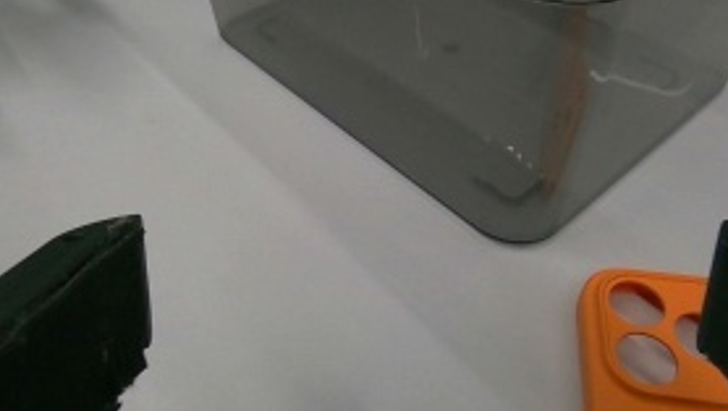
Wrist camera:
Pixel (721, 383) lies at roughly 6.3 inches from the camera.
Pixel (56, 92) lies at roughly 11.5 inches from the camera.
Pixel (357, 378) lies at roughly 7.1 inches from the camera.
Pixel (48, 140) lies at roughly 10.5 inches from the camera.
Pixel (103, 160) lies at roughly 10.0 inches from the camera.
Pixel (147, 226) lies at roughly 9.0 inches from the camera.
